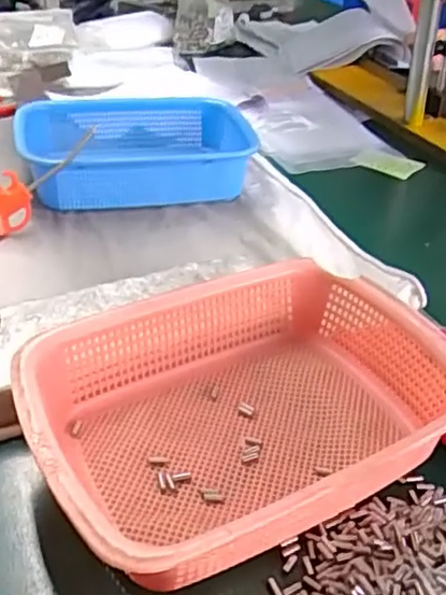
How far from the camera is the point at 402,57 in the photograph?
1217mm

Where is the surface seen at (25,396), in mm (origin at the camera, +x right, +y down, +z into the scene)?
(-127, 64, 432)

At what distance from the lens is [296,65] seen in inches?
51.36

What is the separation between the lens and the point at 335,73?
123.6 centimetres

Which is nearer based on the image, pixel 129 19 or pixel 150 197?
pixel 150 197

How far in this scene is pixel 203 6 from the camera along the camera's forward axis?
4.382ft

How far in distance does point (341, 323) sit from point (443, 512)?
18.8 centimetres

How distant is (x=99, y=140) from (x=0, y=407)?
52.9cm

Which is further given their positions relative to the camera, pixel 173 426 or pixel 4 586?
pixel 173 426

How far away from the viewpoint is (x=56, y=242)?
0.739m

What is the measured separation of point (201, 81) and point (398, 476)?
35.89 inches

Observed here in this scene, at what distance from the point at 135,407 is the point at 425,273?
0.495 metres

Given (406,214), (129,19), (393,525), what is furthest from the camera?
(129,19)

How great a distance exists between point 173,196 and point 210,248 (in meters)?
0.108

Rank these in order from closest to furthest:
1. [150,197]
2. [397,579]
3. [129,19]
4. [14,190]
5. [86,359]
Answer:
[397,579] → [86,359] → [14,190] → [150,197] → [129,19]

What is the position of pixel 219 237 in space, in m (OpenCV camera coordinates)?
(-0.003, -0.069, 0.761)

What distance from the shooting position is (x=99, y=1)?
1503 mm

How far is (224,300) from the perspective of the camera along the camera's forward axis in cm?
55.3

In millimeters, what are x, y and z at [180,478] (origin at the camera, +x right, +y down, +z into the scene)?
(-30, 127, 467)

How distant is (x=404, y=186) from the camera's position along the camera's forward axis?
0.936m

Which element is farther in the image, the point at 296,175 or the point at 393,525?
the point at 296,175

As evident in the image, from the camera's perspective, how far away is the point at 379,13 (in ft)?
4.470

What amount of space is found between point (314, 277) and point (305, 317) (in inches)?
1.58
